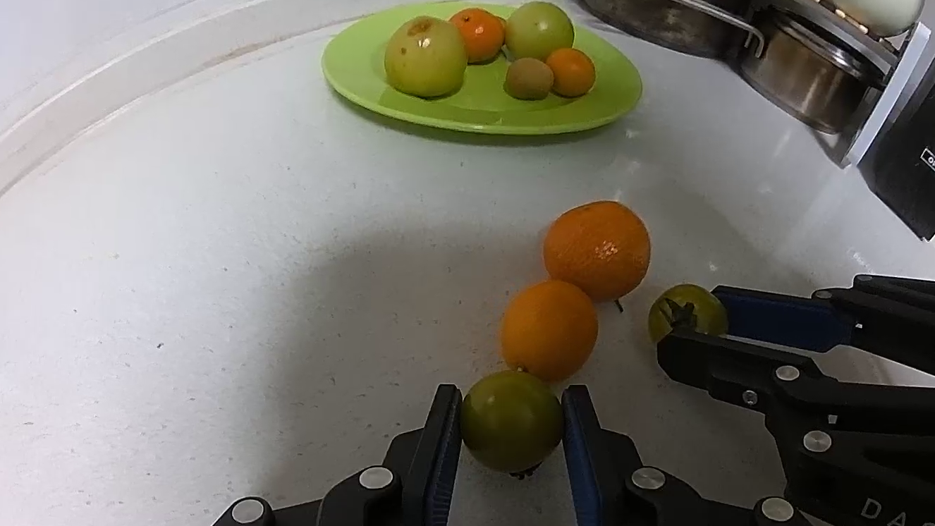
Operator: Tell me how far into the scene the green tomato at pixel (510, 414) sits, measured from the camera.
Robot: 0.105 metres or so.
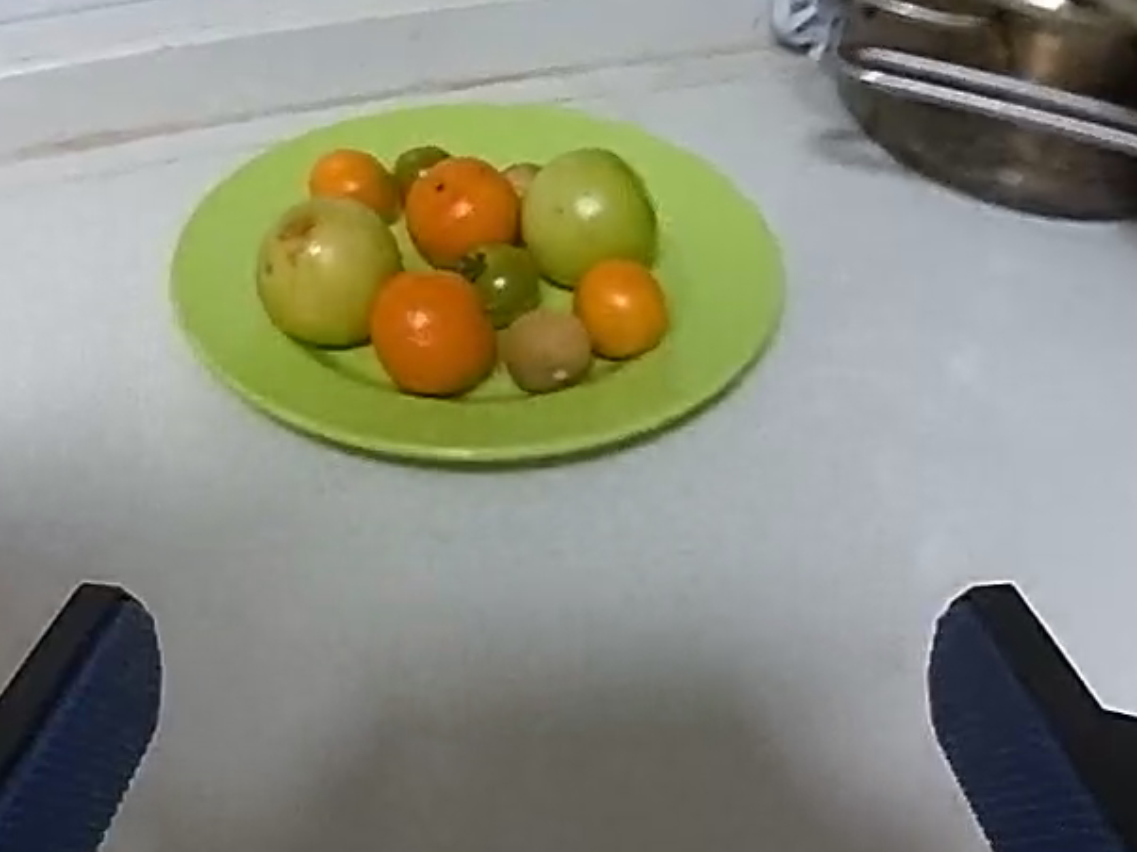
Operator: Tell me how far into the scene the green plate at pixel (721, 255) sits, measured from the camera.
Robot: 0.425 metres or so.
